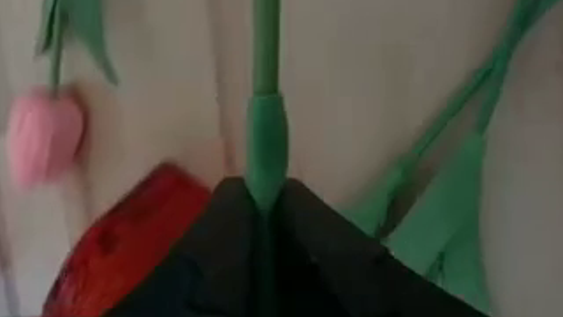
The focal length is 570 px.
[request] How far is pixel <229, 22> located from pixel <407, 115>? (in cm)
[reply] Around 7.6 centimetres.
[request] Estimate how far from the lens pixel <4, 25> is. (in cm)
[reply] The camera is 25.8 centimetres from pixel <4, 25>.
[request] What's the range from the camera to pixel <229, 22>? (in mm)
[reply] Around 222 millimetres.
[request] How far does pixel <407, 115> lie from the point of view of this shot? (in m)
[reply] Its depth is about 0.211 metres.
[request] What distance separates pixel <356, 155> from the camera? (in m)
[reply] Pixel <356, 155> sits about 0.222 metres away.
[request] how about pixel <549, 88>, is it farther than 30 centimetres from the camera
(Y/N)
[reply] N
